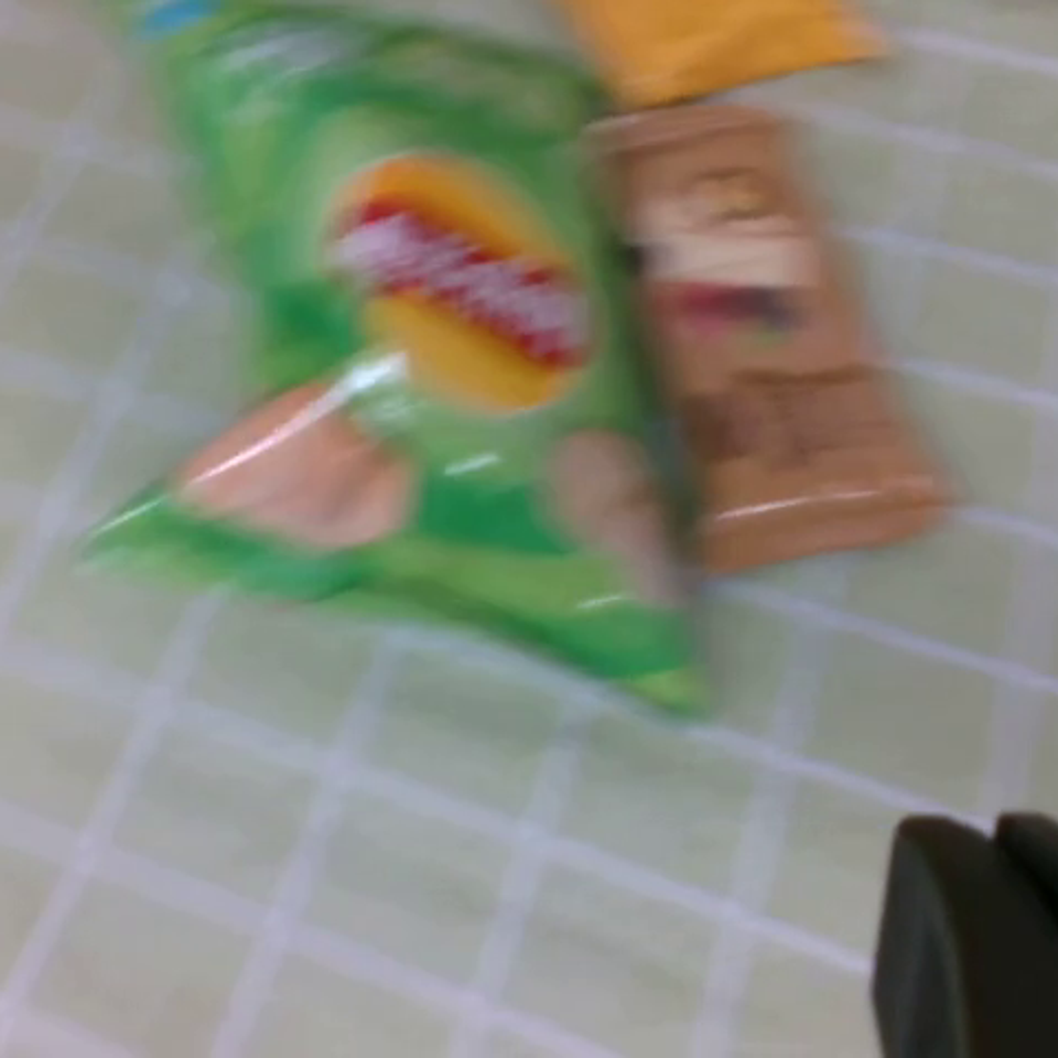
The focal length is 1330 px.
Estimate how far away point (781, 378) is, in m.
0.338
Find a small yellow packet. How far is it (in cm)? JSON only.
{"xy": [662, 49], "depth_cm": 38.3}
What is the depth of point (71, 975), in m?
0.296
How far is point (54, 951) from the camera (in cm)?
29.8
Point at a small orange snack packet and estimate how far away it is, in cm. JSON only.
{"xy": [810, 461], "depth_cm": 32.7}
